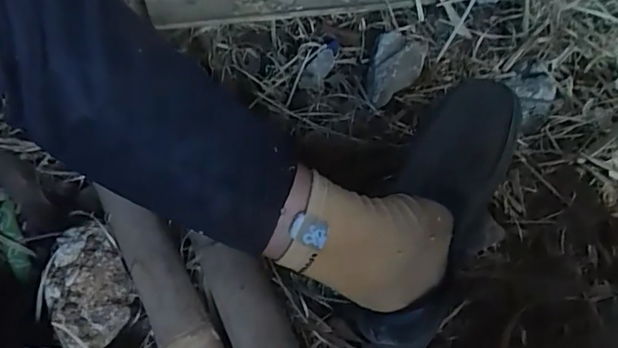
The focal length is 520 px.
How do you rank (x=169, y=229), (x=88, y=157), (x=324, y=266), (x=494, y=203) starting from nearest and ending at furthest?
1. (x=88, y=157)
2. (x=324, y=266)
3. (x=169, y=229)
4. (x=494, y=203)

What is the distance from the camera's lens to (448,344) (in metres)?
0.50

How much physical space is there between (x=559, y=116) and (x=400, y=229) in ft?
1.01

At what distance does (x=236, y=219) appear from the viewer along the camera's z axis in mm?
415

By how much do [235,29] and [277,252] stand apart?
28.8 cm

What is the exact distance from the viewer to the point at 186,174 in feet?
1.23

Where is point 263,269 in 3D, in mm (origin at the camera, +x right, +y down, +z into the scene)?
(-40, 84, 458)

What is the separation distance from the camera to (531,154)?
0.58 metres

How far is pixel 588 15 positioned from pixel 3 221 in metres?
0.67

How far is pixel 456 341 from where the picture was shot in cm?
50.4

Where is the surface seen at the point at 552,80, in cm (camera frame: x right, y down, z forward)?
(28.9, -11.1, 62.0)

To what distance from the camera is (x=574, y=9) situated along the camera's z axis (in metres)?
0.59

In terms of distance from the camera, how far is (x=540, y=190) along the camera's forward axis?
573mm

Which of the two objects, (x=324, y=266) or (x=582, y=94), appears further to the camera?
(x=582, y=94)

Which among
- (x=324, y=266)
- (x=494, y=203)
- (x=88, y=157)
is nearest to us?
(x=88, y=157)

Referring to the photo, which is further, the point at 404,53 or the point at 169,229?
the point at 404,53

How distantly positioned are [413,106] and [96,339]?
1.348ft

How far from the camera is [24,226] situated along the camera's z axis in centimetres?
51.9

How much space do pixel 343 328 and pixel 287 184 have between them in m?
0.18

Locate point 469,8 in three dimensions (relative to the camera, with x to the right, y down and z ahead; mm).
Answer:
(197, -202, 641)

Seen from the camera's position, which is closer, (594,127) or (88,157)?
(88,157)

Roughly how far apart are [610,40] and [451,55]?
0.18m

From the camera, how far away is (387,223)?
1.391ft
